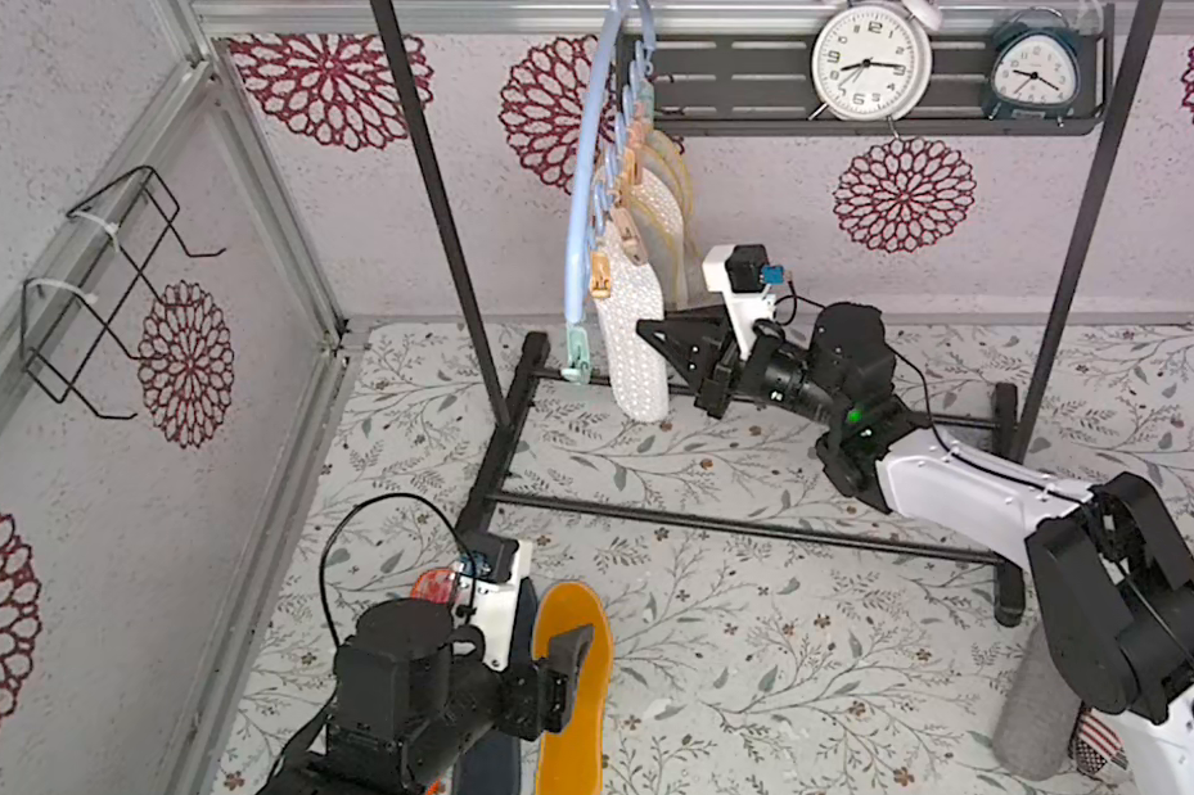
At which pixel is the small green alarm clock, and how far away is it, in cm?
(1036, 73), 91.5 cm
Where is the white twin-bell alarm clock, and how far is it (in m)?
(872, 54), 0.891 m
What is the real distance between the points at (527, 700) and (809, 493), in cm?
47.1
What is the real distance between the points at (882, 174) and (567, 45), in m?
0.385
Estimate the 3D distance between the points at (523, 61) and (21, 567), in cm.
64.4
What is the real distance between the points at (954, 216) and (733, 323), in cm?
50.1
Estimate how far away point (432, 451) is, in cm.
110.9
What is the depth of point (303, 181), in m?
1.107
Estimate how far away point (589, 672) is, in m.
0.928
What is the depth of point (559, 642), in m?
0.682
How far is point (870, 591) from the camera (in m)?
0.993
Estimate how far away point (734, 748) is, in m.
0.888
